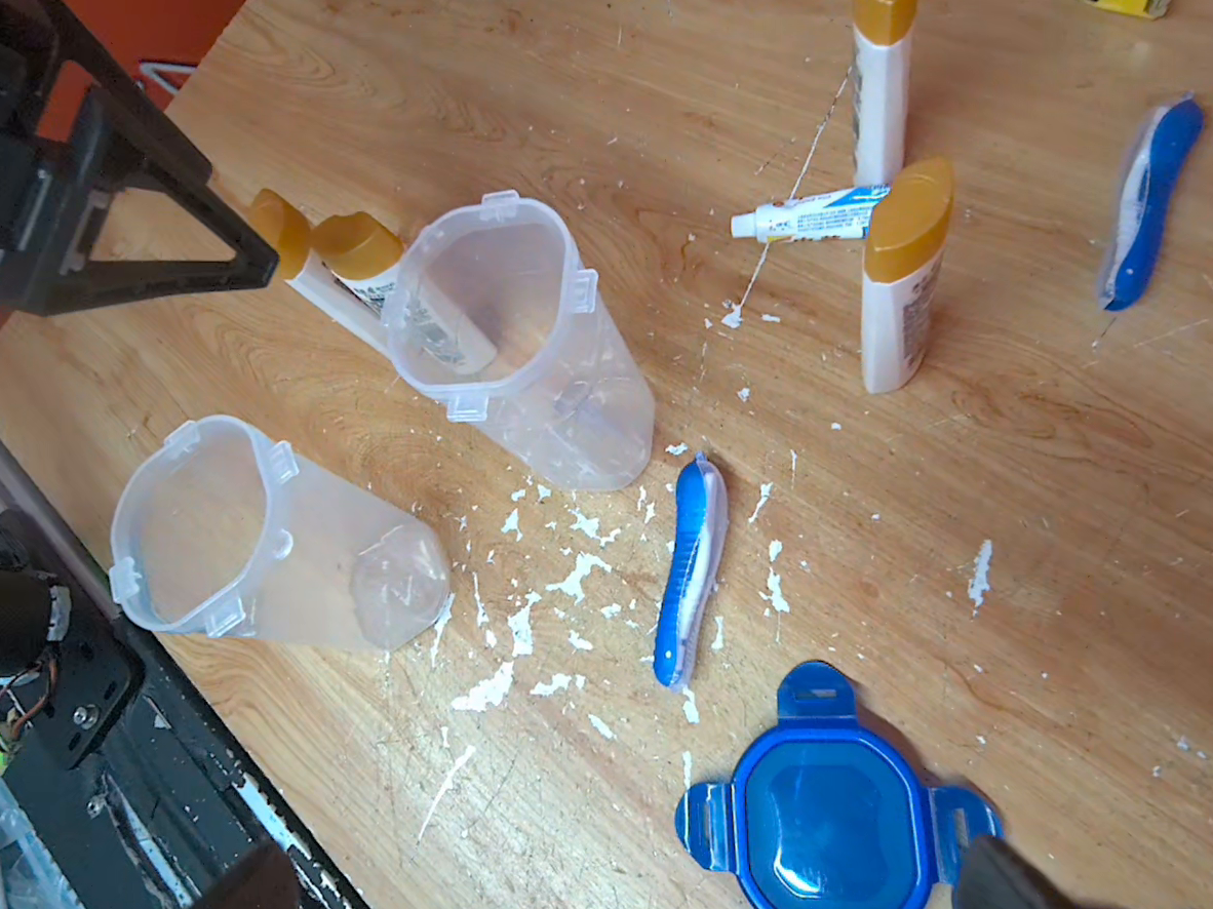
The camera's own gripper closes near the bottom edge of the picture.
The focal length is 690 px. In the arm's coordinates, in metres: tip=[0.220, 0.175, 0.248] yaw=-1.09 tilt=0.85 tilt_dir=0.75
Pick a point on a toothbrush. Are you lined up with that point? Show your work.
Toothbrush: pixel (701, 487)
Going straight down, the gripper lands at: (784, 794)
Gap right in the image ≈ -0.031 m
Gap up in the image ≈ 0.131 m
Image right, in the arm's axes = (cos(yaw), sin(yaw)) = (cos(-1.09), sin(-1.09)) = (0.462, -0.887)
Image up, in the arm's axes = (-sin(yaw), cos(yaw)) = (0.887, 0.462)
Move = gap right × image right + gap up × image up = -0.031 × (0.462, -0.887) + 0.131 × (0.887, 0.462) = (0.102, 0.088) m
Target = tip + move = (0.220, 0.175) + (0.102, 0.088) = (0.322, 0.263) m
Distance to move = √(0.102² + 0.088²) = 0.135 m
Lined up (within 0.02 m)? 0.135 ≥ 0.02, so no
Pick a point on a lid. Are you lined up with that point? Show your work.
Lid: pixel (913, 213)
Going straight down, the gripper lands at: (784, 794)
Gap right in the image ≈ 0.067 m
Gap up in the image ≈ 0.180 m
Image right, in the arm's axes = (cos(yaw), sin(yaw)) = (cos(-1.09), sin(-1.09)) = (0.462, -0.887)
Image up, in the arm's axes = (-sin(yaw), cos(yaw)) = (0.887, 0.462)
Move = gap right × image right + gap up × image up = 0.067 × (0.462, -0.887) + 0.180 × (0.887, 0.462) = (0.191, 0.024) m
Target = tip + move = (0.220, 0.175) + (0.191, 0.024) = (0.411, 0.199) m
Distance to move = √(0.191² + 0.024²) = 0.193 m
Lined up (within 0.02 m)? 0.193 ≥ 0.02, so no
